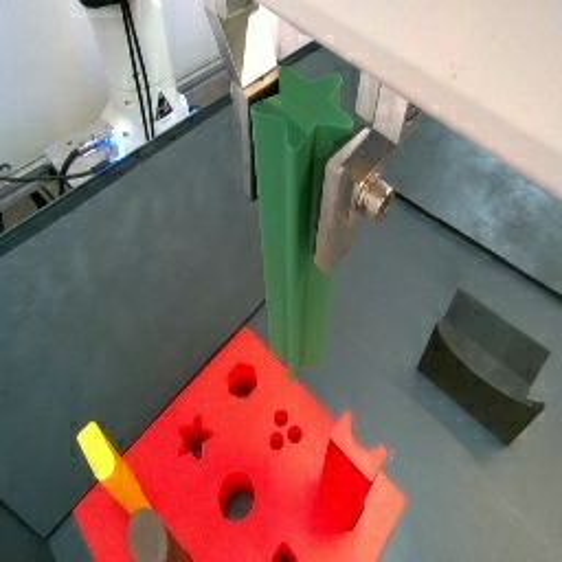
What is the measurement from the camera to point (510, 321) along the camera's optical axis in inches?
19.57

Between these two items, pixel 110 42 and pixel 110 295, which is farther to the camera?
pixel 110 42

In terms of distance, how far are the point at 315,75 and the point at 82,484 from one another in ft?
1.802

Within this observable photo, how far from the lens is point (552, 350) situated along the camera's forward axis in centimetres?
47.2

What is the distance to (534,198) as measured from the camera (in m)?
0.530

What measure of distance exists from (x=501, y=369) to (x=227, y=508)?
0.372 metres

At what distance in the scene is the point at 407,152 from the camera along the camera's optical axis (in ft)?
2.054

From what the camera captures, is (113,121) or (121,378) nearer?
(121,378)

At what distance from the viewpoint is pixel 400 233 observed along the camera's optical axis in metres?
0.593

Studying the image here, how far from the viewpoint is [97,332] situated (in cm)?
39.2

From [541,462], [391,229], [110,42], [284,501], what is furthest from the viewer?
[391,229]

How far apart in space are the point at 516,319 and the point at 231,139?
459mm

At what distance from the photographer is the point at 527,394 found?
43.8 cm

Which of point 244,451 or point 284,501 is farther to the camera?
point 244,451

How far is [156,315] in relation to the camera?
16.86 inches

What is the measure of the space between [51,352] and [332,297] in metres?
0.365

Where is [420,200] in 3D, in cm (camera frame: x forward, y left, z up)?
(61.2, -26.1, 11.1)

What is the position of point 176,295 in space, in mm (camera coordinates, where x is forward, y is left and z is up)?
(442, 126, -11)

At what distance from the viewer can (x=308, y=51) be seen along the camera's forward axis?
62.7 centimetres

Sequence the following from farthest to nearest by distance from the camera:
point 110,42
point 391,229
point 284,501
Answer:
1. point 391,229
2. point 110,42
3. point 284,501

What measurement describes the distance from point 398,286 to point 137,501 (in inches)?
16.35

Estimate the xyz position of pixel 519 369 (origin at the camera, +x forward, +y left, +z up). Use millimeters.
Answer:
(444, -319, -85)

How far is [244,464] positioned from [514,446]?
32.2 centimetres
